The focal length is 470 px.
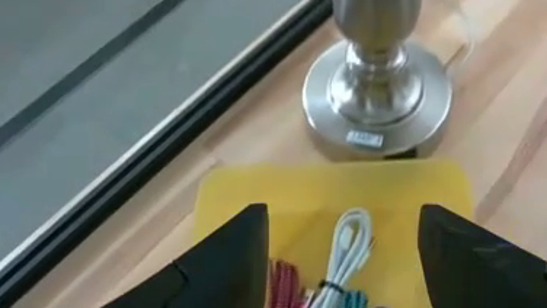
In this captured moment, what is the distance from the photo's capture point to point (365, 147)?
368 mm

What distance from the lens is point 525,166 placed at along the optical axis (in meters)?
0.369

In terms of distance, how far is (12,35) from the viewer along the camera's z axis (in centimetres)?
196.0

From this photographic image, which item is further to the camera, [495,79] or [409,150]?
[495,79]

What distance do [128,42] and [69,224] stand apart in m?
1.549

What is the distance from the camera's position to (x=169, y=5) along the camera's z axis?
1.890 meters

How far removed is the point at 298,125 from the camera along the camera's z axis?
427mm

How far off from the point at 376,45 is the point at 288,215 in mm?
153

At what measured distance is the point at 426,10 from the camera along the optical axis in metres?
0.468

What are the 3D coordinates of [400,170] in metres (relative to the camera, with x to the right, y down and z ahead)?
(0.090, 0.012, 0.329)

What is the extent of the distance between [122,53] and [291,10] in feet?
4.820

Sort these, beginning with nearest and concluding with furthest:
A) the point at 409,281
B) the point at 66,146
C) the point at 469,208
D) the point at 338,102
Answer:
the point at 469,208 < the point at 409,281 < the point at 338,102 < the point at 66,146

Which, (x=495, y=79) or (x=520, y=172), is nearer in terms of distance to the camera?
(x=520, y=172)

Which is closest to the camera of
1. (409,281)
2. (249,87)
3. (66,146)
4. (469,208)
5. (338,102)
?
(469,208)

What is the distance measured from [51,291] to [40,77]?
5.364ft

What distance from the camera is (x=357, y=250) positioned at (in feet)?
1.125

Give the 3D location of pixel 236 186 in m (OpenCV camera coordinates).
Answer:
(-0.026, 0.023, 0.343)

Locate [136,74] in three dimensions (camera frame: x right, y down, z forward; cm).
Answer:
(-49.7, -28.9, 173.8)

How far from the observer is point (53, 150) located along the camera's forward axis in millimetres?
1636

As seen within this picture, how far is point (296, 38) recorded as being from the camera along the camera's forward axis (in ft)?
1.534

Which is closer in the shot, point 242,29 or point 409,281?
point 409,281

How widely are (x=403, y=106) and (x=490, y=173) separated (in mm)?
90

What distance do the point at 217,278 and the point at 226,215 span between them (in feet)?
0.910
